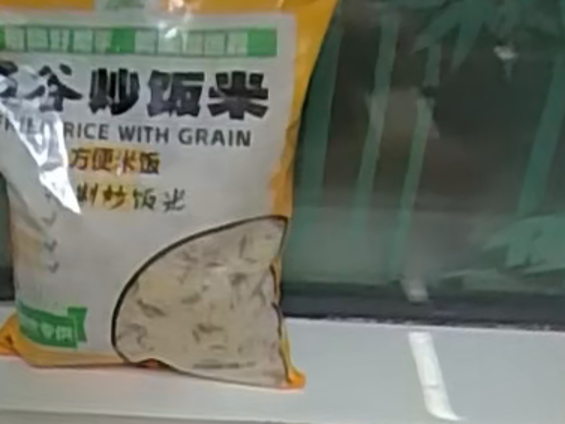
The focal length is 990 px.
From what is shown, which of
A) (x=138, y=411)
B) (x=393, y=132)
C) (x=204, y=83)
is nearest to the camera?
(x=204, y=83)

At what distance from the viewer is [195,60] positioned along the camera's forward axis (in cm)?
38.3

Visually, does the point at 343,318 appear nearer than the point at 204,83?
No

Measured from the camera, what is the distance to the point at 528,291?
515 mm

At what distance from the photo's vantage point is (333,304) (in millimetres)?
499

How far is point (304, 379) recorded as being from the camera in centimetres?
44.8

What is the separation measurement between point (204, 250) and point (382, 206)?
0.204 m

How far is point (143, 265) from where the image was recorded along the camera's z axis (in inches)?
15.34

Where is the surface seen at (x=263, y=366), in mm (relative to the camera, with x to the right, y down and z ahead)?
(-9, 68, 435)

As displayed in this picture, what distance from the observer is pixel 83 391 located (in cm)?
43.0

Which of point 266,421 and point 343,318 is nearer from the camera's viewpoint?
point 266,421

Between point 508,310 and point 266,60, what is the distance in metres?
0.205

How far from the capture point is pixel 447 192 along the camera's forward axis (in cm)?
63.4

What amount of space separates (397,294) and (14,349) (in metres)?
0.190

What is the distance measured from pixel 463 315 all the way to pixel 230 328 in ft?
0.474

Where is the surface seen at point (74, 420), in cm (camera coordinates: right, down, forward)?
(-8.9, 8.9, 41.3)

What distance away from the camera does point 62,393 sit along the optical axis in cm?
42.6

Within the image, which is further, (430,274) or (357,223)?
(357,223)

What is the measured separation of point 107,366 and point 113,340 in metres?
0.028

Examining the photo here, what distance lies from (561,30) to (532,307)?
135 millimetres

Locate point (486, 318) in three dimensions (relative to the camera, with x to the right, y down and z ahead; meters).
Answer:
(0.100, 0.053, 0.505)

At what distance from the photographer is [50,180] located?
0.391 m

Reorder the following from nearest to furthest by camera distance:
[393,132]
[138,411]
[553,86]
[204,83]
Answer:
[204,83], [138,411], [553,86], [393,132]
